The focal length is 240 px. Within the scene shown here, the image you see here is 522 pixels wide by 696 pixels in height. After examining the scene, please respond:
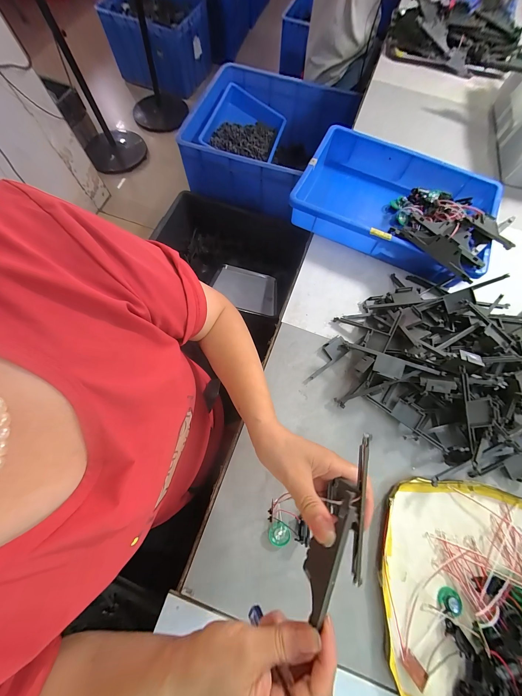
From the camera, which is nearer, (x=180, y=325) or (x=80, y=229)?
(x=80, y=229)

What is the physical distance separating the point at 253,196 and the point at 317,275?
23.22 inches

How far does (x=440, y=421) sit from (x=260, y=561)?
0.332 metres

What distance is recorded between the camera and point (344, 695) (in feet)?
0.902

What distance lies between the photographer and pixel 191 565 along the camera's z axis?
1.018ft

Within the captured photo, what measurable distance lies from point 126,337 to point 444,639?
0.506 meters

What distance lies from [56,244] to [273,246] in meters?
0.932

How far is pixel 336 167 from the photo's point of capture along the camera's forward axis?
0.559 m

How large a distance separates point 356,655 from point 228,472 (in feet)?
0.846

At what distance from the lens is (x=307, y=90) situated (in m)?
0.918

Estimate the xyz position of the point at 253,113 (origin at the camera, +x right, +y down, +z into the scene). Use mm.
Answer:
(-32, -986, 1001)

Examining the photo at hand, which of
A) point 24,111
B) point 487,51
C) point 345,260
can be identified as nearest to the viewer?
point 345,260

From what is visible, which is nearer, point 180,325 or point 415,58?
point 180,325

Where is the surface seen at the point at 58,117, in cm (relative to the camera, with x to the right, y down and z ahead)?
(-90.6, -103.2, 106.5)

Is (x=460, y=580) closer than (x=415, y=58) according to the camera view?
Yes

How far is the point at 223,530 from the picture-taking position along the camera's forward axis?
1.059ft

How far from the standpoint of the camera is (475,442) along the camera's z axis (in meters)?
0.335

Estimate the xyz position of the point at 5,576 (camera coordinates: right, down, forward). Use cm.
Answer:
(-15.8, 14.1, 14.7)

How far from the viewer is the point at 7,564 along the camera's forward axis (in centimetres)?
14.7

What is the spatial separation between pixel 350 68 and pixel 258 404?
1.511 m

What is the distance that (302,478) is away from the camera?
219 mm

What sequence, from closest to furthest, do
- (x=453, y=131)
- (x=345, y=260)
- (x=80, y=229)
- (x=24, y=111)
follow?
(x=80, y=229), (x=345, y=260), (x=453, y=131), (x=24, y=111)

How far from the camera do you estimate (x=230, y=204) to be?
89.9 cm
